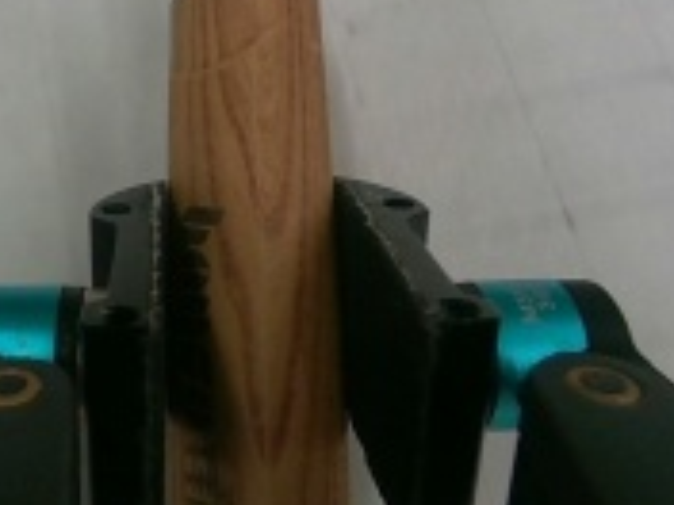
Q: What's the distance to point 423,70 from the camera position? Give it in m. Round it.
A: 0.13 meters.
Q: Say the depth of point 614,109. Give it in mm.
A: Depth: 136 millimeters.
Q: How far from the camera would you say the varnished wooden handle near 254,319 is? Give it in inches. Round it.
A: Depth: 3 inches.
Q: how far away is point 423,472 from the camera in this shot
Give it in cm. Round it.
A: The depth is 7 centimeters.
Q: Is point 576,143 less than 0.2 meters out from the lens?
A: Yep.
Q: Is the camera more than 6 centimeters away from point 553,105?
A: Yep.
